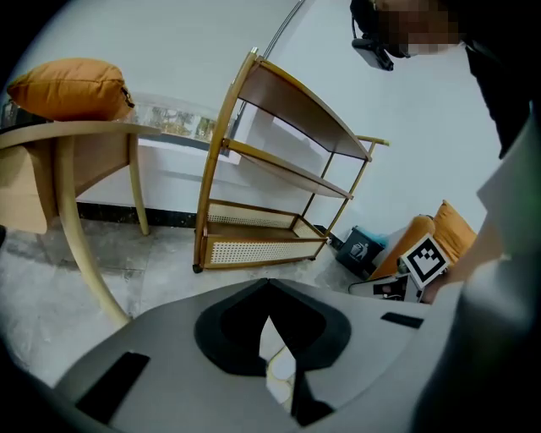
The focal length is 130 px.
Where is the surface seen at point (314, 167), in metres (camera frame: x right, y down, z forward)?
(0.309, -0.329, 0.794)

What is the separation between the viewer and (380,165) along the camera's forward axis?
870 millimetres

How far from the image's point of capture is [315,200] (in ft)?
3.414

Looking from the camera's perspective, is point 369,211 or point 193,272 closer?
point 193,272

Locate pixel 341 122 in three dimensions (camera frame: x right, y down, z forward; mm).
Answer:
(244, -320, 337)

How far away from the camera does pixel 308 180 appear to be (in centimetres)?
41.5

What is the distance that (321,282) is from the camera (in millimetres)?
641

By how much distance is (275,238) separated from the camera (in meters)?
0.505

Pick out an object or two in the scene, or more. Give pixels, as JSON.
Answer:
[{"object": "wooden table", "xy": [63, 139]}, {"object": "orange cushion", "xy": [68, 87]}, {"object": "pale slippers", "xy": [280, 365]}]

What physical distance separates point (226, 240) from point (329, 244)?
103.8 cm

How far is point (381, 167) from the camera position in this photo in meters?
0.867

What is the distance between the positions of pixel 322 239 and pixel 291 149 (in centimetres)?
53.5

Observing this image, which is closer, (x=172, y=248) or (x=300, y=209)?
(x=172, y=248)

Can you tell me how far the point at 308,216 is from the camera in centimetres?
111.4

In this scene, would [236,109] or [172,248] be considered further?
[236,109]

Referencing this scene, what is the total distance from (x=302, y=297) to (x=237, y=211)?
2.150 ft

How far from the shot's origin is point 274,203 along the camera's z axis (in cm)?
80.6

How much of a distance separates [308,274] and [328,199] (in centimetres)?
73.2
